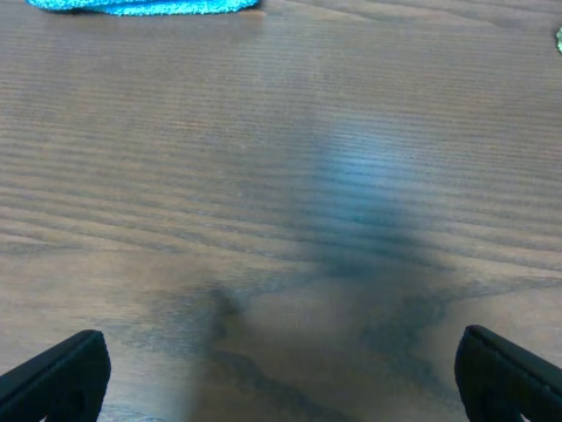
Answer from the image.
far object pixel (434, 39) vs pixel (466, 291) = Pixel (434, 39).
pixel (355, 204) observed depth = 0.20 m.
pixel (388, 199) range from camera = 0.20 m.
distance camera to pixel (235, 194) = 0.20 m.
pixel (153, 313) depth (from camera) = 0.17 m.
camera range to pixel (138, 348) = 0.17 m.
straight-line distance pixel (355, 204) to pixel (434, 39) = 0.14 m.
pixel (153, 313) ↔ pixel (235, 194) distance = 0.07 m.
